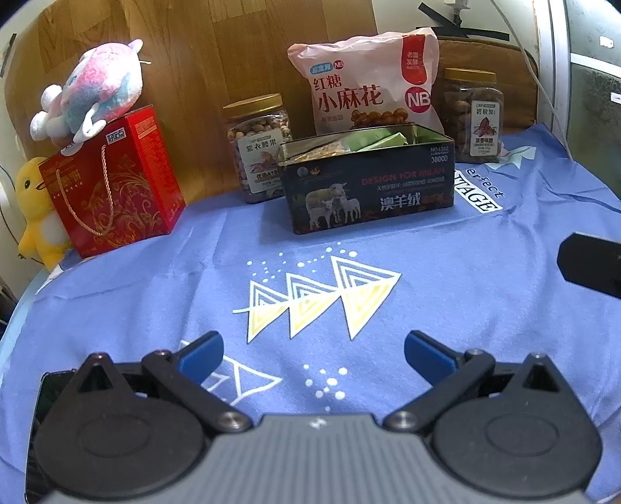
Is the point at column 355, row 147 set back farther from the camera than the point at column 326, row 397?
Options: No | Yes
Yes
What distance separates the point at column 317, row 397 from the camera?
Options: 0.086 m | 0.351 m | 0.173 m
0.173 m
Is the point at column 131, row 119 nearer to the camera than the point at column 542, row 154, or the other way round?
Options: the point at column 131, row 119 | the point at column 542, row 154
the point at column 131, row 119
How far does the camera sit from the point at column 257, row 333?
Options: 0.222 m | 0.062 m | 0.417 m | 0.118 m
0.222 m
